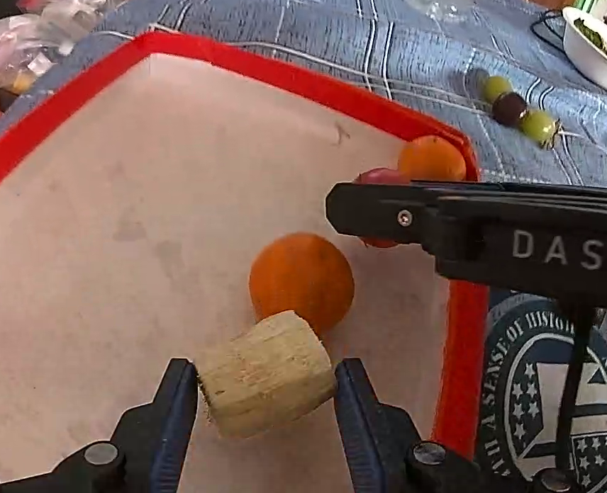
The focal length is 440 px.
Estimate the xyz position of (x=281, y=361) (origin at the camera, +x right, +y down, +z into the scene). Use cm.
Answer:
(-0.6, 3.0, 11.1)

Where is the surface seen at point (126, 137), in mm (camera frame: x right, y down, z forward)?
(-88, -56, 202)

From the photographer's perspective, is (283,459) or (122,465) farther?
(283,459)

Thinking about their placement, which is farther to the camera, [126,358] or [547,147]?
[547,147]

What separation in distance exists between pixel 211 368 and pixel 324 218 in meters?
0.107

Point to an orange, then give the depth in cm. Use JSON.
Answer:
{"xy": [302, 280], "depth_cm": 14.3}

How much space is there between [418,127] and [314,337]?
15.9cm

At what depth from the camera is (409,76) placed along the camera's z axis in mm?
315

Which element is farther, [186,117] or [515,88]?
[515,88]

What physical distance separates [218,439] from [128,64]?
8.10 inches

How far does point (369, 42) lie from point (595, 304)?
0.284 m

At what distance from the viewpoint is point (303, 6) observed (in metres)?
0.365

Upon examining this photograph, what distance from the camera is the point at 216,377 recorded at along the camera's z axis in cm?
10.6

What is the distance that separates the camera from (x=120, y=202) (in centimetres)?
17.8

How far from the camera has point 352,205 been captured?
0.151m

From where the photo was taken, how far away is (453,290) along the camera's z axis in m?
0.178

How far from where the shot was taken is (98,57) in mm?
235

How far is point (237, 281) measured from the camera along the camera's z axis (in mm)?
168
